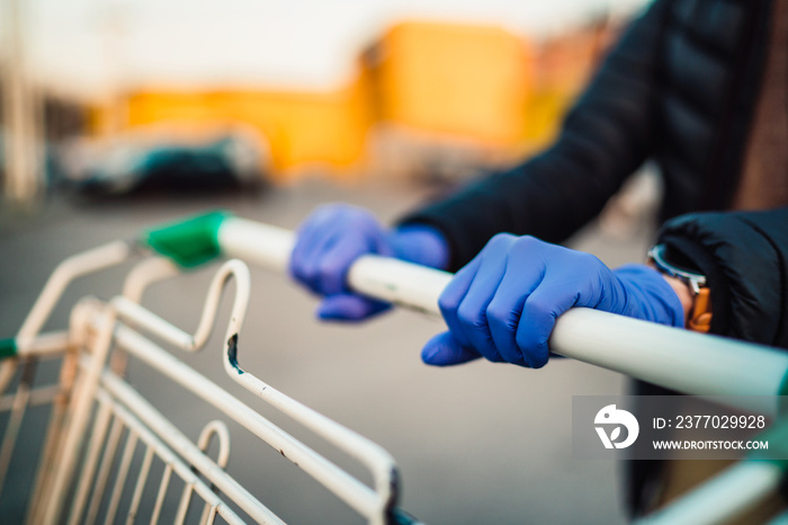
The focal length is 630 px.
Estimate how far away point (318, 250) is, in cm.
55.1
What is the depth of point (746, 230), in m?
0.42
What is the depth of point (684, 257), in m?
0.45
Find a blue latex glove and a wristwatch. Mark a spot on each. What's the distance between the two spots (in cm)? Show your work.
Blue latex glove: at (536, 299), depth ≈ 37.9 cm
Wristwatch: at (691, 283), depth ≈ 43.0 cm
Offset in the image plane ≈ 11.8 cm
Depth offset = 43.0 − 37.9 = 5.1 cm
Straight-line distance = √(offset in the image plane² + depth offset²) = √(11.8² + 5.1²) = 12.9 cm
